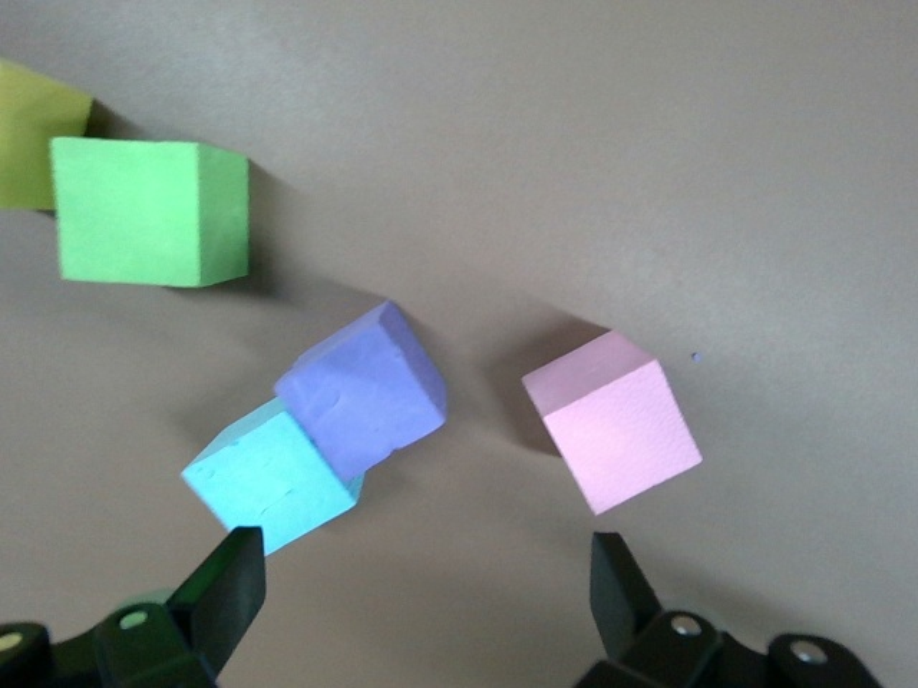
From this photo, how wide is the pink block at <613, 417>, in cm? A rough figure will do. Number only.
6
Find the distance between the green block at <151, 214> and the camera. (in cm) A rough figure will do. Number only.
23
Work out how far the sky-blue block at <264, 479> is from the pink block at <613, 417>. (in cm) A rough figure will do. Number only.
17
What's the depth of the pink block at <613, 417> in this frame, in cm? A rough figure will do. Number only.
26
